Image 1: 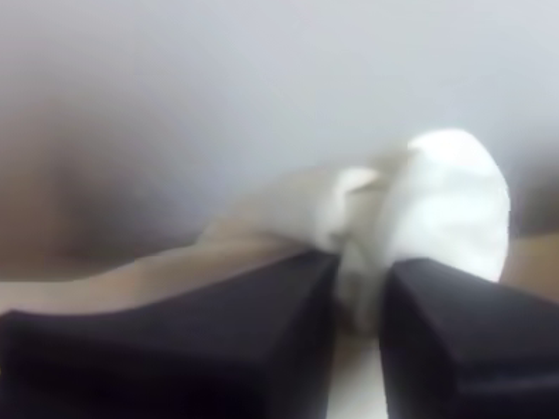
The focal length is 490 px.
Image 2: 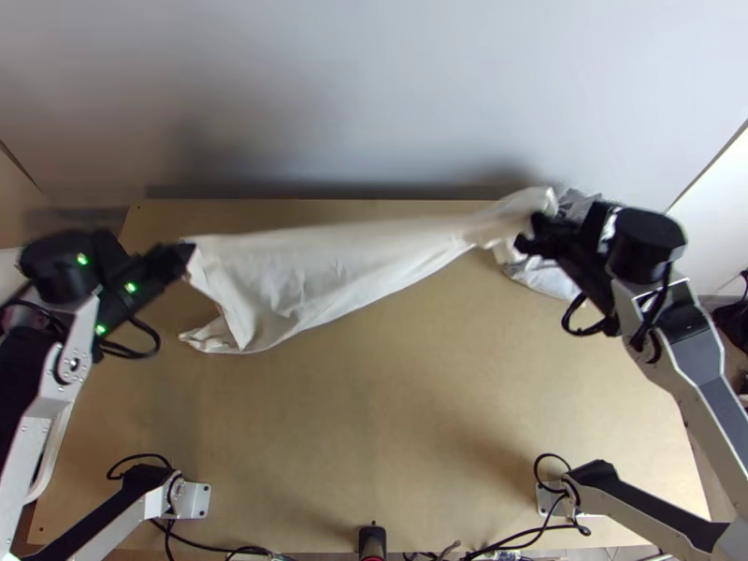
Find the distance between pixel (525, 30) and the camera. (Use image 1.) approximately 45.4 centimeters
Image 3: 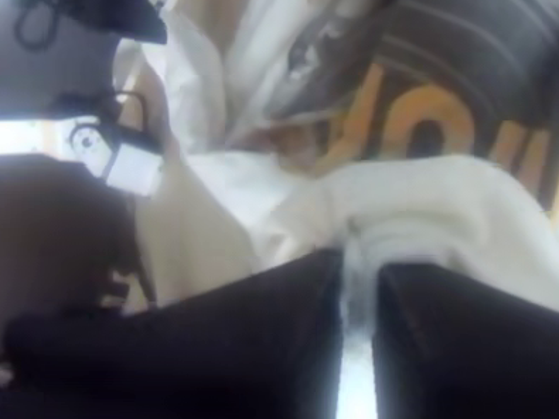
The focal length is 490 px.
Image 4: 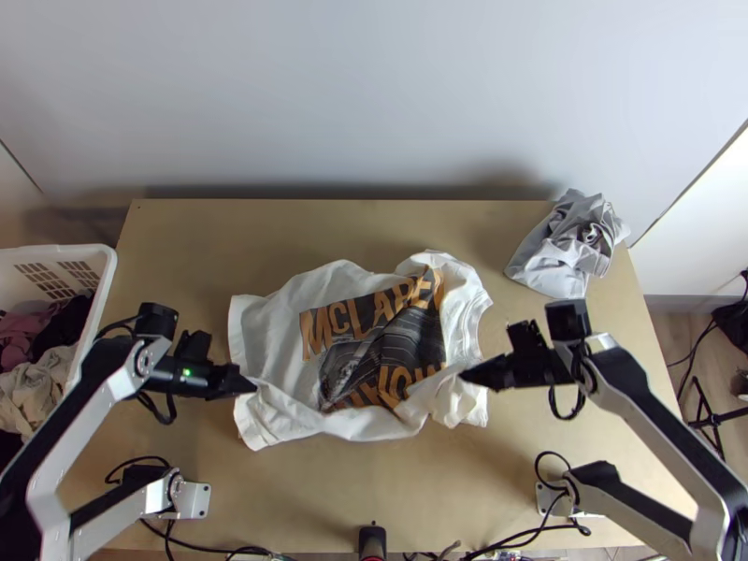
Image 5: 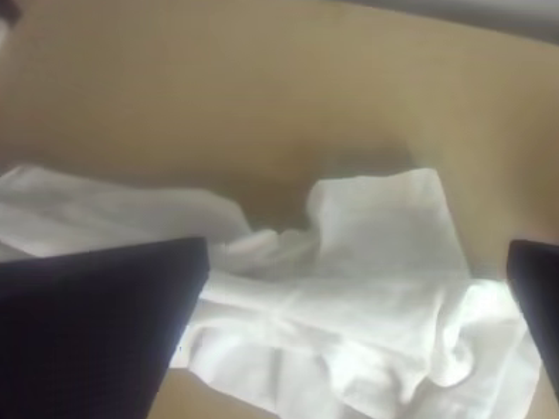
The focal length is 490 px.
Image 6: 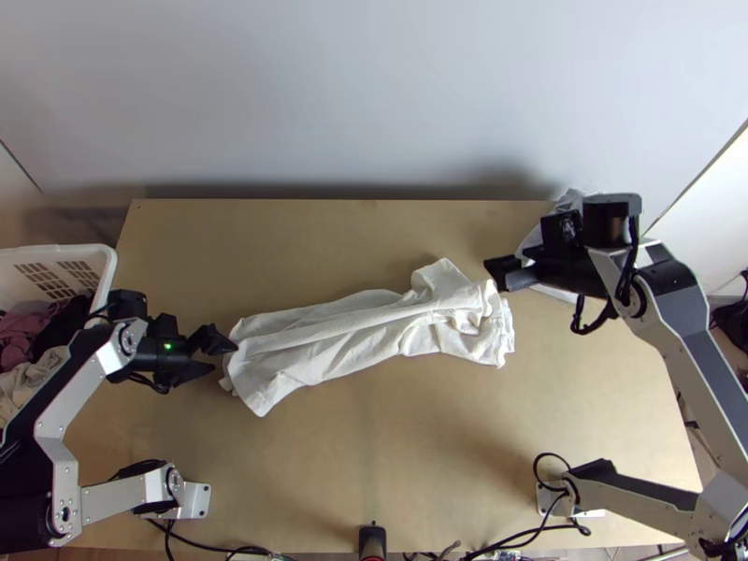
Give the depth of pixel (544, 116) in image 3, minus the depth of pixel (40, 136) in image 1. -59.2 centimeters
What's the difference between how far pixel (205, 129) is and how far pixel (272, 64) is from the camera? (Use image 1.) approximately 9.5 centimeters
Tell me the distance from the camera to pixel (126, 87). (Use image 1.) approximately 65.2 centimeters
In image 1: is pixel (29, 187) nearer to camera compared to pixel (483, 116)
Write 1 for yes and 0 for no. 0
